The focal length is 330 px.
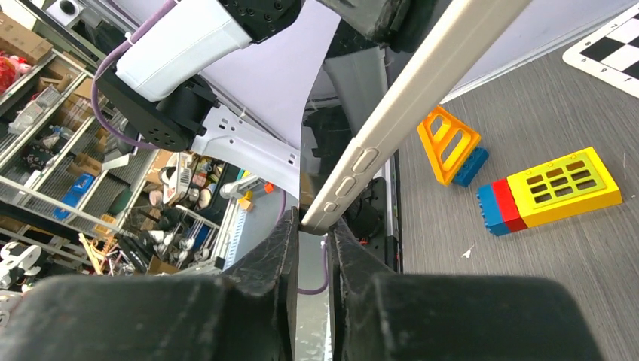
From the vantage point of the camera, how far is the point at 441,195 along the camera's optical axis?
0.53m

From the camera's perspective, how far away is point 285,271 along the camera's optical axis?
0.261 feet

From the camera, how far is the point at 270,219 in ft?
2.73

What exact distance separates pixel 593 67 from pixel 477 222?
284 mm

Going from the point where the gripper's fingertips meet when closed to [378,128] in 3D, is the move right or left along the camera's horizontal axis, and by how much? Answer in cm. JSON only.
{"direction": "right", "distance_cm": 1.7}

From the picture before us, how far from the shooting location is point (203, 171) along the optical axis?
291.1cm

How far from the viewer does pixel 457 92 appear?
637 mm

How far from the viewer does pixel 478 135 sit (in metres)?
0.50

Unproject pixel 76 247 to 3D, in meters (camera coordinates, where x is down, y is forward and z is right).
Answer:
(0.655, 3.181, -2.418)

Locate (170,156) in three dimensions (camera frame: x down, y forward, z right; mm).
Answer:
(-249, 3154, -1465)

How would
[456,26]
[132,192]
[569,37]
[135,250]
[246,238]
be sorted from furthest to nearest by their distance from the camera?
[132,192] > [135,250] > [246,238] > [569,37] > [456,26]

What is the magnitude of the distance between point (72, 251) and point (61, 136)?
1178 mm

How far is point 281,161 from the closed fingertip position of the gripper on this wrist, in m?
0.32

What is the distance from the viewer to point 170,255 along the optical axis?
248.8 cm

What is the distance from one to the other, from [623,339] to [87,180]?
13.244 ft

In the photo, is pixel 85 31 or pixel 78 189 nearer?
pixel 85 31

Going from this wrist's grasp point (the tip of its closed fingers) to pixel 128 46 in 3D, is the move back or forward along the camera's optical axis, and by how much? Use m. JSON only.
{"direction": "forward", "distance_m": 0.190}

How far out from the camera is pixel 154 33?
0.30 m

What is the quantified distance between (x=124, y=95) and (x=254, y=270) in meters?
0.36

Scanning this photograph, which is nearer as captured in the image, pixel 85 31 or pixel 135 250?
pixel 85 31

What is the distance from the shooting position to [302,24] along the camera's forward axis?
62.8 cm

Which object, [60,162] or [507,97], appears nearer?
[507,97]

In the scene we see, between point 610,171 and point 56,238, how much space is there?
4.03m

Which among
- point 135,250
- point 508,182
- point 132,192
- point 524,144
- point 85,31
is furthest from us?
point 132,192

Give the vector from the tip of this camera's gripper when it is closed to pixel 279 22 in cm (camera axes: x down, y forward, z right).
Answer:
(-14.0, 10.1, -2.9)

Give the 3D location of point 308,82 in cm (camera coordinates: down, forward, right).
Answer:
(-22.3, 72.9, -2.9)

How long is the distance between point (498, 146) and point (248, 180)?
0.67 m
